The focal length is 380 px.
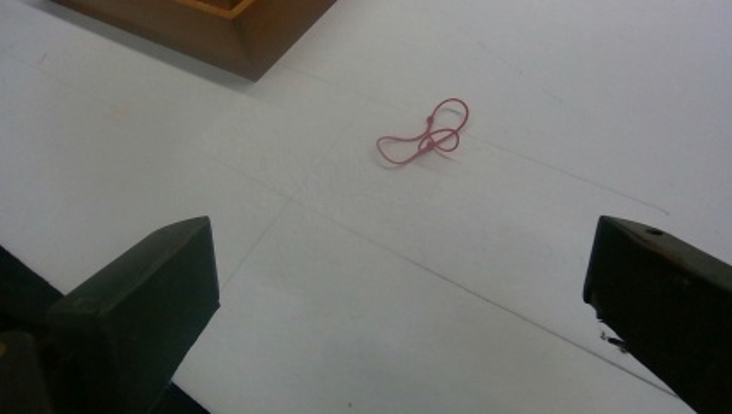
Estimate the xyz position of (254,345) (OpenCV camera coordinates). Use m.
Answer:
(-0.054, 0.068, 0.183)

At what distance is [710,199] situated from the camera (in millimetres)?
209

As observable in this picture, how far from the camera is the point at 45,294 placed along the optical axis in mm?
203

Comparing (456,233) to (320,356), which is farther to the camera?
(456,233)

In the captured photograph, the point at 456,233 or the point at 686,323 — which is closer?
the point at 686,323

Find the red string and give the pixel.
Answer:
(427, 131)

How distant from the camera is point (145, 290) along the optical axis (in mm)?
64

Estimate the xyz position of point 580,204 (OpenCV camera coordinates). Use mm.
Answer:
(122, -1, 211)

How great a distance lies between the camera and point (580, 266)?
0.632 feet

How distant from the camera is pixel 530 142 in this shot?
235 millimetres

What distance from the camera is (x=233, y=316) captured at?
0.191m

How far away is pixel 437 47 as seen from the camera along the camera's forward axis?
0.928 ft

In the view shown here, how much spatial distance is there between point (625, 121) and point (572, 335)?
0.149 metres

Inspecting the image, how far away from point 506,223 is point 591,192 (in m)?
0.055

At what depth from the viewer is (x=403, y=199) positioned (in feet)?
0.717

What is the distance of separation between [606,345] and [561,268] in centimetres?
4.0

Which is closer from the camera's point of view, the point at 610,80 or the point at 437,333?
the point at 437,333

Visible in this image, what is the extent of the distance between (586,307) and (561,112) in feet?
0.424
